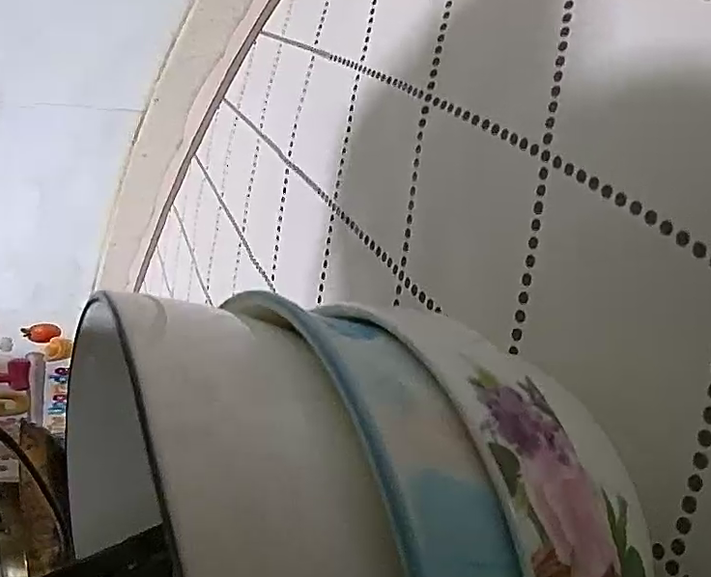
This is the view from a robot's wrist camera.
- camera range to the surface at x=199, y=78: 48.0 cm
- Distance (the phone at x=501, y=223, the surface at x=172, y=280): no phone visible
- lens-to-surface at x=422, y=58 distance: 20.6 cm
